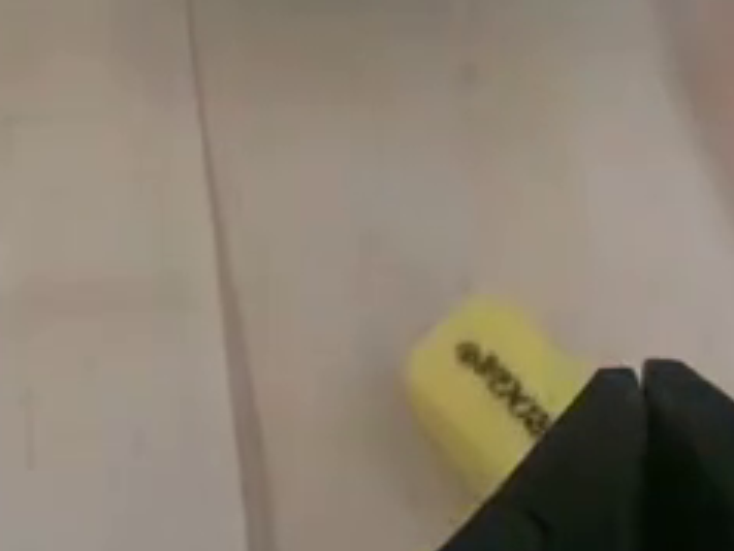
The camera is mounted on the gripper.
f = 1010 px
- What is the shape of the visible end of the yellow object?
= The visible end of the yellow object is blocky with rounded corners.
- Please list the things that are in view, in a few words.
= Yellow object with dark lettering, black gripper, pale surface
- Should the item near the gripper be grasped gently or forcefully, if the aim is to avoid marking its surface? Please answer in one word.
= Gently
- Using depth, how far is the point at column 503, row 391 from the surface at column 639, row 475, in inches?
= 2.7
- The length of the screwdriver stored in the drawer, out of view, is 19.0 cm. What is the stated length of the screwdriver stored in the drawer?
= The stated length of the screwdriver is 19.0 cm.
